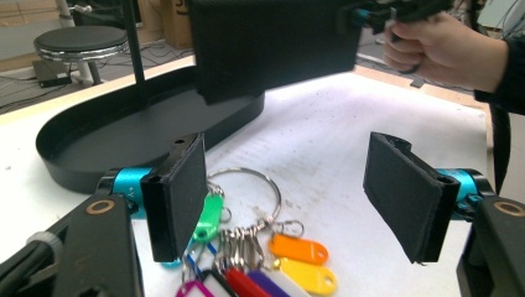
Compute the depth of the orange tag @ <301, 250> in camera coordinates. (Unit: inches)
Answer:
Roughly 8.3in
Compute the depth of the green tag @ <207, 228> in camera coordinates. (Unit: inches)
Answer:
Roughly 8.3in
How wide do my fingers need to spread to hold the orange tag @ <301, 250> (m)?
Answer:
Roughly 0.017m
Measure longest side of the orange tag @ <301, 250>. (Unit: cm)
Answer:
Roughly 4.7cm
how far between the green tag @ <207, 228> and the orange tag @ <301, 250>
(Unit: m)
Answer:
Roughly 0.076m
